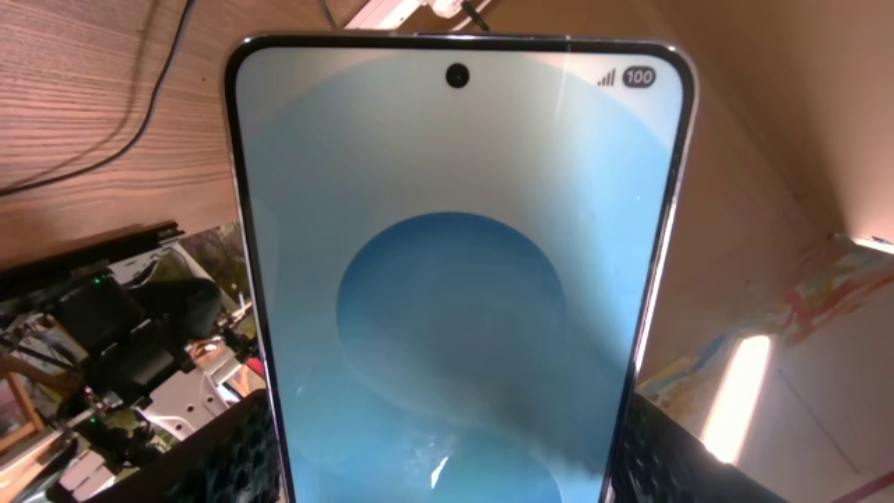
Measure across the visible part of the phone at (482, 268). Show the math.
Physical size: about 7.2 cm
Endpoints: (250, 268), (660, 268)
Size in pixels = 660 - 250 = 410 px
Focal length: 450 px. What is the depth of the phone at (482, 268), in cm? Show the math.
Distance from the camera = focal length * physical size / size in pixels = 450 * 7.2 / 410 = 7.9 cm
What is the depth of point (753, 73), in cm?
66.8
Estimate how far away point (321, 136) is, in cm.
7.1
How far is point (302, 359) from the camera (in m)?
0.09
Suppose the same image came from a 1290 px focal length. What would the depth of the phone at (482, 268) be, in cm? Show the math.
Distance from the camera = focal length * physical size / size in pixels = 1290 * 7.2 / 410 = 22.7 cm
